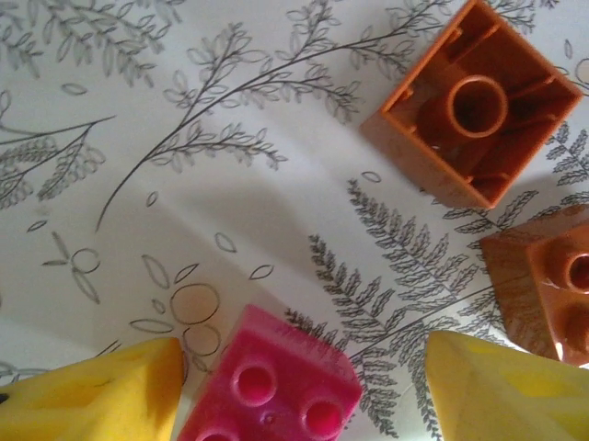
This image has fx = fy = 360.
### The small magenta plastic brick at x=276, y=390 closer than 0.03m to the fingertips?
Yes

